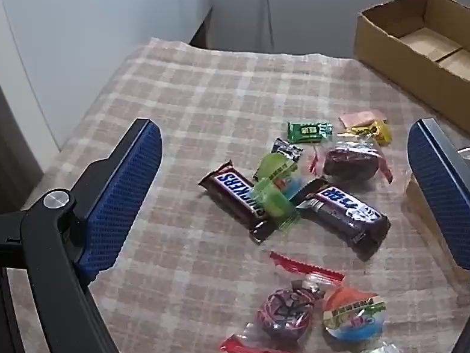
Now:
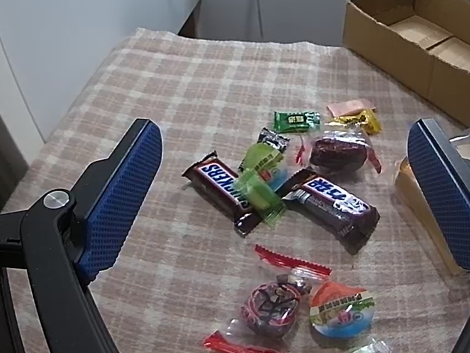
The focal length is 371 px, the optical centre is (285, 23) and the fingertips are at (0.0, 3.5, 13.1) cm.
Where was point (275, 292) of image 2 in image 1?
[290, 297]
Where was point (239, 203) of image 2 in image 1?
[254, 211]
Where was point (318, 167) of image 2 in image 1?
[330, 177]
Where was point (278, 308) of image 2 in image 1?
[293, 312]
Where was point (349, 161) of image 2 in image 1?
[361, 171]
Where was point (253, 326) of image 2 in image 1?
[268, 329]
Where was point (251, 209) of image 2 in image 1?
[266, 217]
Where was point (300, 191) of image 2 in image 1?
[314, 200]
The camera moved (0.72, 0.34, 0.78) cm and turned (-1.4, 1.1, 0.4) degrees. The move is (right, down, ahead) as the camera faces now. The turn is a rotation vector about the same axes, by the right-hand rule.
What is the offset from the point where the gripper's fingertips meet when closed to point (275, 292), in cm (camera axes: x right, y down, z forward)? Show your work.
Match in image 1: (290, 297)
Lens distortion: too large to triangulate
Estimated depth ≈ 18.6 cm
Right of the camera ≈ -0.6 cm
Down from the camera ≈ 16.7 cm
From the fingertips = (right, down, depth) - fingertips = (-0.6, 16.7, 18.6) - (0.0, 3.5, 13.1) = (-0.6, 13.2, 5.5) cm
Would the fingertips close on that exact spot? no
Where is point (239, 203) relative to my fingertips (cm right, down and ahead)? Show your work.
Match in image 1: (254, 211)
Lens distortion: too large to triangulate
Estimated depth ≈ 25.7 cm
Right of the camera ≈ -3.5 cm
Down from the camera ≈ 13.7 cm
From the fingertips = (right, down, depth) - fingertips = (-3.5, 13.7, 25.7) - (0.0, 3.5, 13.1) = (-3.5, 10.2, 12.6) cm
Would the fingertips close on that exact spot? no
